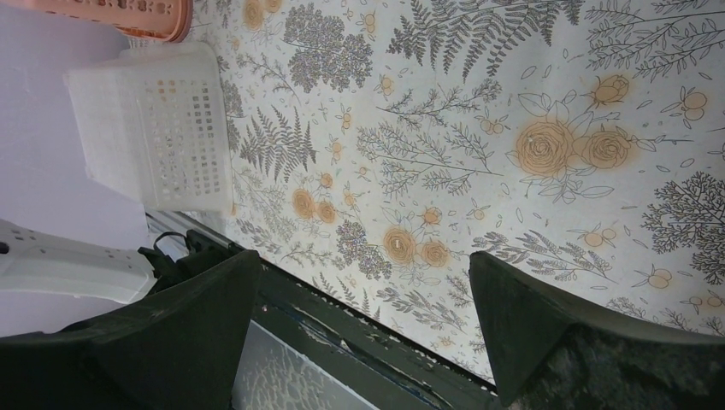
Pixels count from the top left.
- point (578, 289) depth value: 28.9 cm.
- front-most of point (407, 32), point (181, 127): Point (407, 32).
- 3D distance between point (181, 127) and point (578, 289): 50.8 cm.
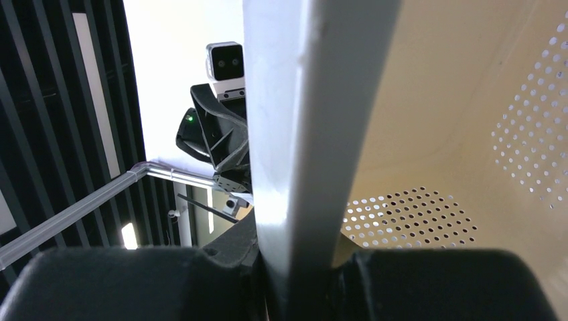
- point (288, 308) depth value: 6.9 cm.
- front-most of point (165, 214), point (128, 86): Point (128, 86).
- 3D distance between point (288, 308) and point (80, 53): 232.9 cm.
